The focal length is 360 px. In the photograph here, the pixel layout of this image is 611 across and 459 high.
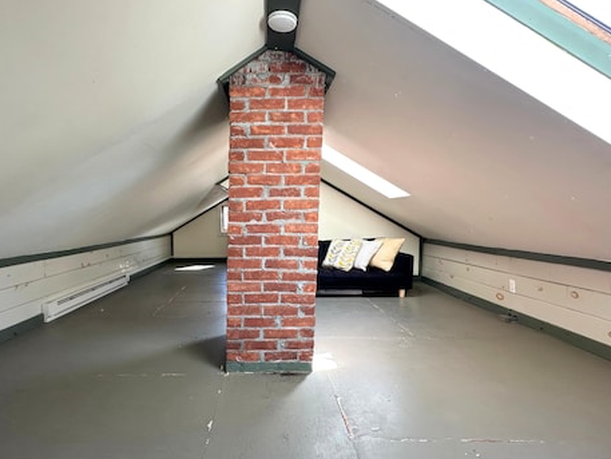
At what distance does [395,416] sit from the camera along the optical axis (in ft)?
6.04

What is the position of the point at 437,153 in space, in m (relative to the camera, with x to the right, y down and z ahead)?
(0.91, -0.53, 2.70)

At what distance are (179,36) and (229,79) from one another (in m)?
0.62

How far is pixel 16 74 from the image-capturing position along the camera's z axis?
3.72ft

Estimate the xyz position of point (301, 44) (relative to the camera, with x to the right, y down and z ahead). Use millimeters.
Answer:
(-44, -1103, 2204)

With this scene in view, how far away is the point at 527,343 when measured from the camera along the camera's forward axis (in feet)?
10.2

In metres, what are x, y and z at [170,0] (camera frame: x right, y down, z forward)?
(-0.55, -0.92, 1.42)

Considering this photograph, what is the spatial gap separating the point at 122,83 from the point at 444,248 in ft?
15.8

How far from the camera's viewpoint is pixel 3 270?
257 centimetres

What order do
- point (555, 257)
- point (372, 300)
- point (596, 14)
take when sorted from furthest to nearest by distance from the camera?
point (372, 300) → point (555, 257) → point (596, 14)

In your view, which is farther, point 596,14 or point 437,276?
point 437,276

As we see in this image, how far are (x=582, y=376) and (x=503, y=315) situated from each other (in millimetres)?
1497

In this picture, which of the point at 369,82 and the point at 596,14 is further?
the point at 369,82

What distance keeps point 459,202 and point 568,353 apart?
1410 millimetres

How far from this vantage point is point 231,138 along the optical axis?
2.24 meters

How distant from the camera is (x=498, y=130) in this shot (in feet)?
6.77

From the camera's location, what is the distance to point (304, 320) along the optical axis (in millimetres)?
2305

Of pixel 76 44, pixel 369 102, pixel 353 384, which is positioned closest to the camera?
pixel 76 44

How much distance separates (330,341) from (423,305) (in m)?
1.88

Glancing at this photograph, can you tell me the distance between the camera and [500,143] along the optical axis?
2156mm

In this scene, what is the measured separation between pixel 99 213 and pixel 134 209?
2.40 feet

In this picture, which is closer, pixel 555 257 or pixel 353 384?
pixel 353 384

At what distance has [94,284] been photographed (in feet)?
13.2
